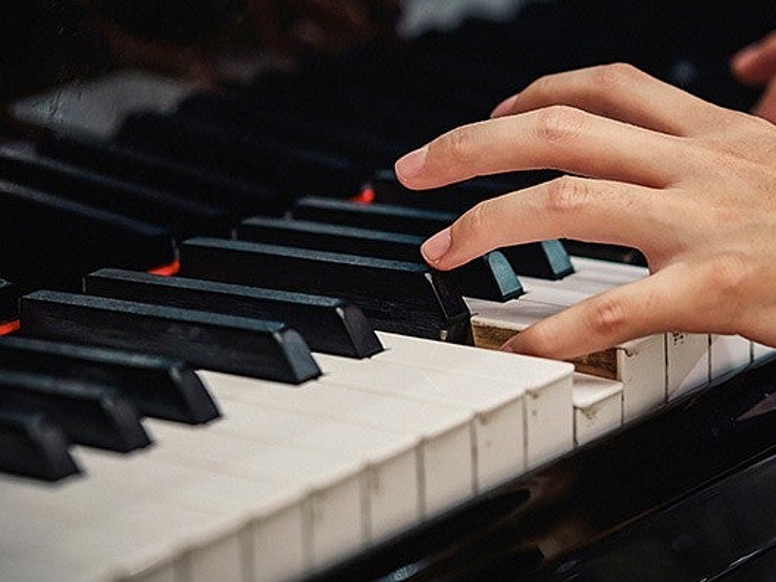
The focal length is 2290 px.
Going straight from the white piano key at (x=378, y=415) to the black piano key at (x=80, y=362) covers 3.1 inches.
